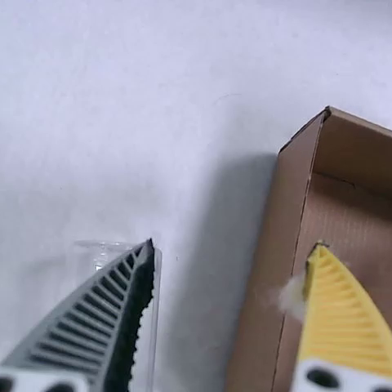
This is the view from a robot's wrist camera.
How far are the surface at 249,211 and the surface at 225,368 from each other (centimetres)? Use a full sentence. The actual distance between the surface at 249,211 and the surface at 225,368 is close to 8.2 centimetres.
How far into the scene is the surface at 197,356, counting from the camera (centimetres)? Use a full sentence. Relative to the camera, the surface at 197,356 sits at a depth of 17.8 centimetres.
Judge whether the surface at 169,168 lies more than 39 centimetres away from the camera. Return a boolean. false
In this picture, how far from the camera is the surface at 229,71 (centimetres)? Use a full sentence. From the viewpoint of this photo, the surface at 229,71 is 24.0 centimetres away.
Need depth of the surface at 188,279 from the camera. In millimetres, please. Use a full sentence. The surface at 188,279 has a depth from the camera of 189 millimetres.
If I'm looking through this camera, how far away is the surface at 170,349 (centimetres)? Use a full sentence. The distance from the camera to the surface at 170,349 is 17.5 centimetres.
